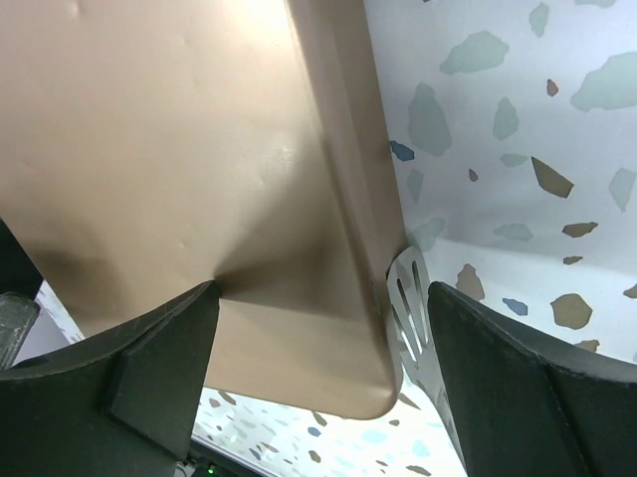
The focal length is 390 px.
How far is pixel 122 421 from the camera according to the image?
79 mm

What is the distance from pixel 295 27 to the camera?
0.09 m

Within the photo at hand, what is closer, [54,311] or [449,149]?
[449,149]

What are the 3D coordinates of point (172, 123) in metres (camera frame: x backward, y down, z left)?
(-0.116, -0.036, 0.046)

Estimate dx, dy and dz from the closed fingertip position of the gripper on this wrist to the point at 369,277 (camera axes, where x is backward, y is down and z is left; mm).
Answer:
(27, -8, -15)

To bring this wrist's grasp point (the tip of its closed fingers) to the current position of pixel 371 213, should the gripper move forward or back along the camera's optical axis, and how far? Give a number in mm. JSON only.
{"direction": "back", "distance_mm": 30}

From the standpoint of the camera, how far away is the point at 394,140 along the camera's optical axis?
15.4 centimetres

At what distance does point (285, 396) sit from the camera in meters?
0.17

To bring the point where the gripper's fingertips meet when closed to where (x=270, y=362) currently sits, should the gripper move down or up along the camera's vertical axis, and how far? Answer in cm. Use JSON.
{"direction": "down", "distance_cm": 3.0}

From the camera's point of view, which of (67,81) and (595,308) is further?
(595,308)

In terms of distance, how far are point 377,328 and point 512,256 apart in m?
0.07

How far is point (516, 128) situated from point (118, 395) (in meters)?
0.14

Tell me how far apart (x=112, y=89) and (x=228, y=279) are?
0.236 feet

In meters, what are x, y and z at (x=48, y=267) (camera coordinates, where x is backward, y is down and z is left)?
(-0.200, 0.012, 0.144)

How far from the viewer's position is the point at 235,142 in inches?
4.35

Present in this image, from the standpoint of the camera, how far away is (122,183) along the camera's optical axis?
14.1 cm

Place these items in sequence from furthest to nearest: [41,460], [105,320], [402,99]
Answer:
[105,320] > [402,99] > [41,460]

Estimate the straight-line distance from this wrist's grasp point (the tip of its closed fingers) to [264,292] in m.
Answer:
0.02

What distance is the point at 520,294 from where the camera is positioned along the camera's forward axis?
16.6 centimetres

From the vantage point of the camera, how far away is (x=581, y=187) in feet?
0.43

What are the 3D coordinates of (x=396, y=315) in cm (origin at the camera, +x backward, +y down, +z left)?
(-14.0, 2.5, -2.5)

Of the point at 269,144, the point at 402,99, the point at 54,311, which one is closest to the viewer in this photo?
the point at 269,144

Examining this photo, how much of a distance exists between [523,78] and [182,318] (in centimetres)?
12.8

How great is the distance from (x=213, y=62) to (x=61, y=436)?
87mm

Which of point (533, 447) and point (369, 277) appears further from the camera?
point (369, 277)

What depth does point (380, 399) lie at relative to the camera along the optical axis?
14.3 cm

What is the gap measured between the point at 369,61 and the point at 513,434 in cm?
12.0
